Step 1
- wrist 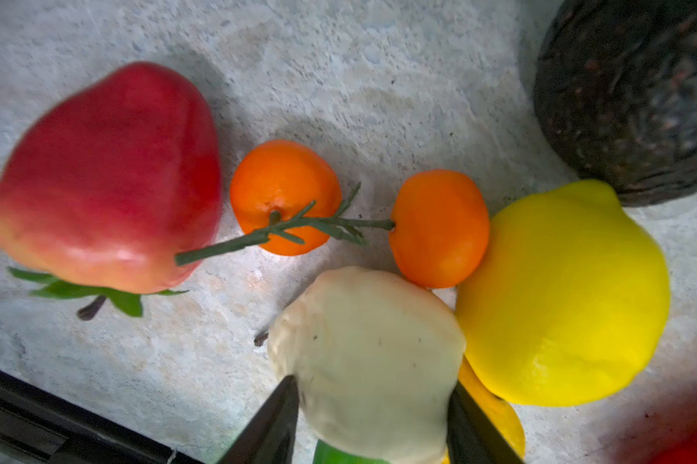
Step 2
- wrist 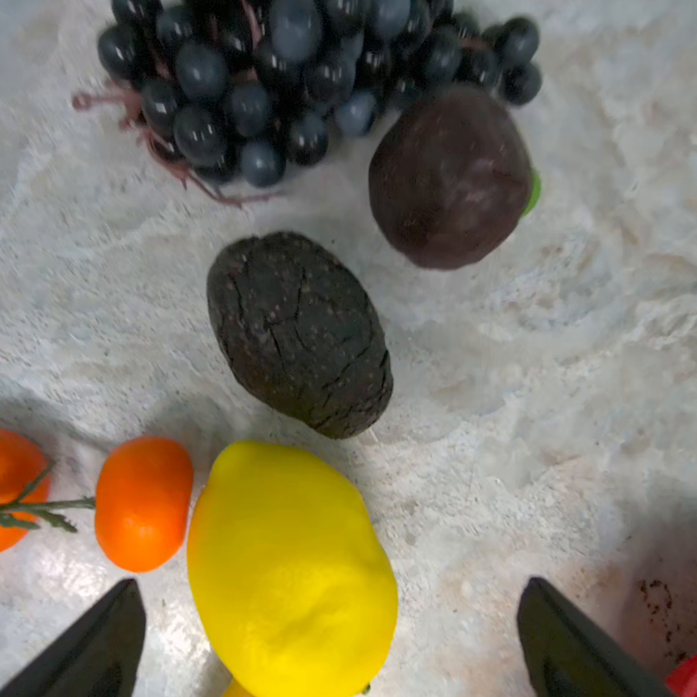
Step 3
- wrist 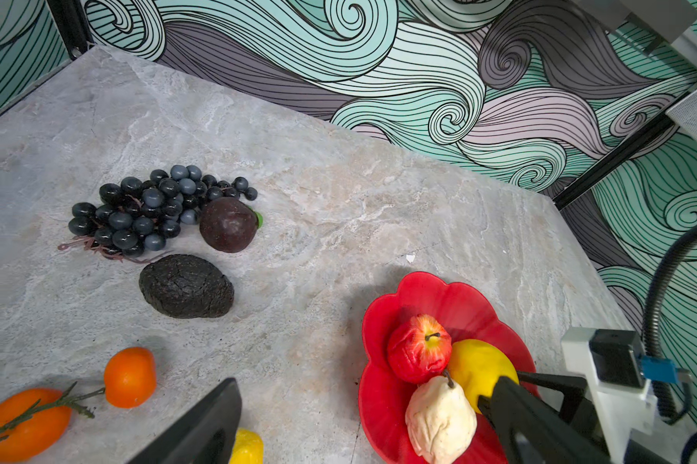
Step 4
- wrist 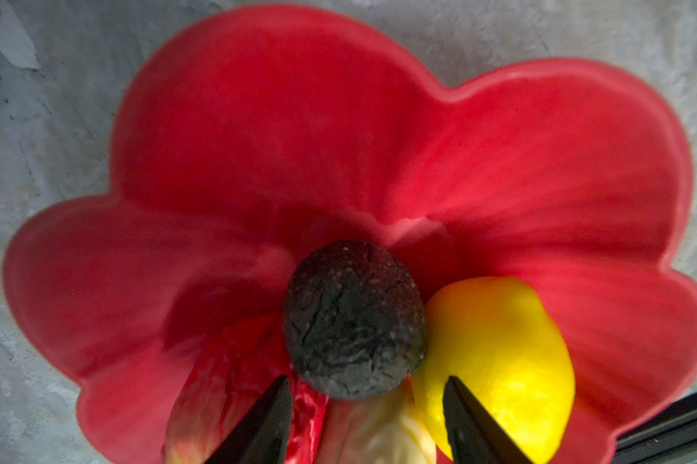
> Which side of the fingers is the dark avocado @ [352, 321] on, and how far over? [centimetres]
It's 0.3 cm left.
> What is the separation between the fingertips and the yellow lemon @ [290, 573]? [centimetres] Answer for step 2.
3.7 cm in a straight line.
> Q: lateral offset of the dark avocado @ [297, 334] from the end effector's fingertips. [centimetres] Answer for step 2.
Around 0.9 cm left.
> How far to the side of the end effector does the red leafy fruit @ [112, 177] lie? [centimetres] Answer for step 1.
Probably 7.4 cm left.
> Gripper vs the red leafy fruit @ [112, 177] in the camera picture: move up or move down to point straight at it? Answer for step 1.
Up, in the camera frame.
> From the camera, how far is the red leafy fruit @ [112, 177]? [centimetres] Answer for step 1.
About 7.7 cm from the camera.
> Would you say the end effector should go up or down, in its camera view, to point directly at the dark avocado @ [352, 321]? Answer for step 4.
In the picture, up.
